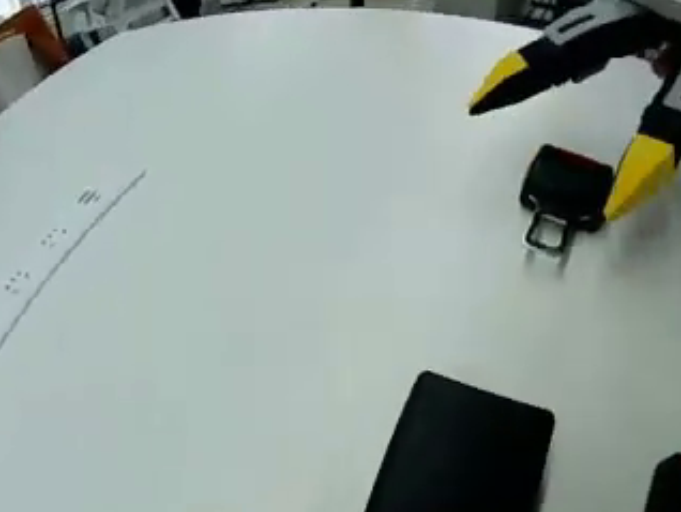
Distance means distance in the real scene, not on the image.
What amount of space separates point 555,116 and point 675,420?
265 mm

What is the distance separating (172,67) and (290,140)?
0.30 m

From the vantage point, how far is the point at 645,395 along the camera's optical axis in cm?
15.3

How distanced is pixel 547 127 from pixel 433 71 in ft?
0.44

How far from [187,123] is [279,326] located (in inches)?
9.82

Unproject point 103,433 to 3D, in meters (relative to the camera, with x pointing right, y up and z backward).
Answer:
(-0.110, -0.071, -0.173)

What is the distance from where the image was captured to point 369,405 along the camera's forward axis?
0.17 metres

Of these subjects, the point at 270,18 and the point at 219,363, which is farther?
the point at 270,18

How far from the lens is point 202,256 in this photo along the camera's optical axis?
0.798ft

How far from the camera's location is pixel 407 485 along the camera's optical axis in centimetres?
11.9

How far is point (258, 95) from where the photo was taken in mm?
392

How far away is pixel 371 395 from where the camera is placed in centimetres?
17.2

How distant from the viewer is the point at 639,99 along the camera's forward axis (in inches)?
14.32

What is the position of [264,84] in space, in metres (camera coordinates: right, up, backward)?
(-0.078, 0.164, -0.411)

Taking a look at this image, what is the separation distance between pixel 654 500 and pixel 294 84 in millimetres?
406

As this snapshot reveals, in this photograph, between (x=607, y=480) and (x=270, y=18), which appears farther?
(x=270, y=18)

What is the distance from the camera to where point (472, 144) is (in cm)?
29.8

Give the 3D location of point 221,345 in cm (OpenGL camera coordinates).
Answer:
(-5.5, -3.8, -19.8)

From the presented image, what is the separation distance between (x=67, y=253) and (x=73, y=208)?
55 millimetres

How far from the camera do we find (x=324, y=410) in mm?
170

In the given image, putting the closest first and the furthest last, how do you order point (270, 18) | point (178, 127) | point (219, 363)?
point (219, 363) → point (178, 127) → point (270, 18)

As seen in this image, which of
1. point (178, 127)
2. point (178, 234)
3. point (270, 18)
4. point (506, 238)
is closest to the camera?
point (506, 238)
